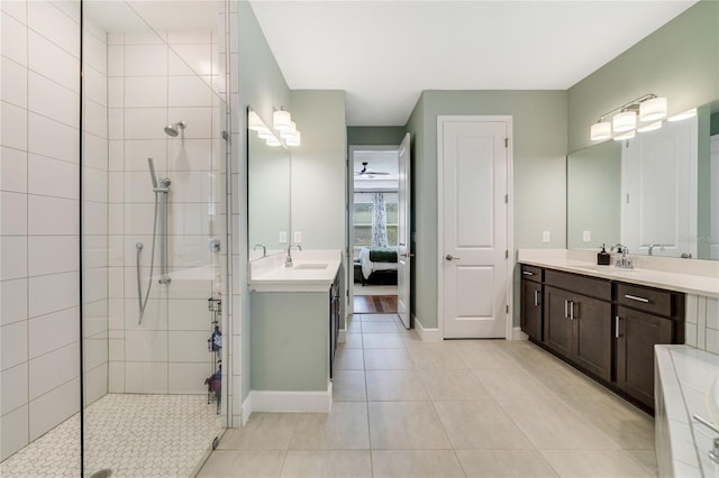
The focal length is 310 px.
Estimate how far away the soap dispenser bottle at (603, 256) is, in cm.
282.2
